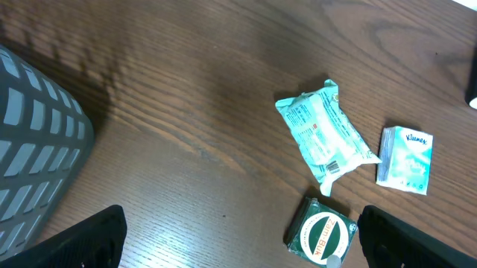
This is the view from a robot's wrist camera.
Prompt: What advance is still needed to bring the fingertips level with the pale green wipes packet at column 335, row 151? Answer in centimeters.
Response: 16.5

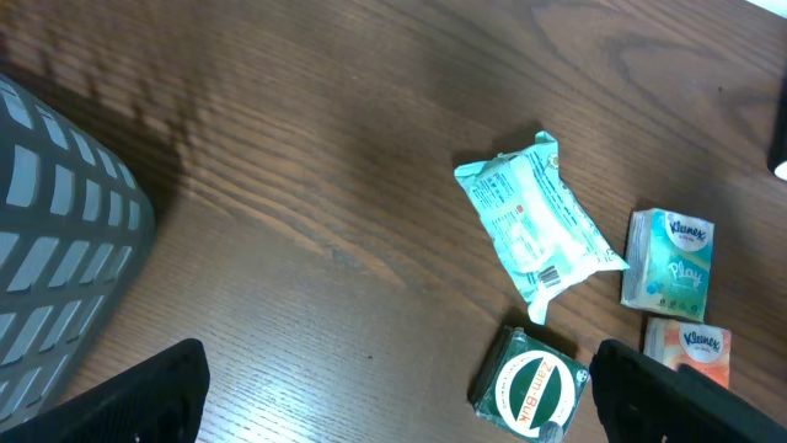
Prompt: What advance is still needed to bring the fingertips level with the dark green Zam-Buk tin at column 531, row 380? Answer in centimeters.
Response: 12.4

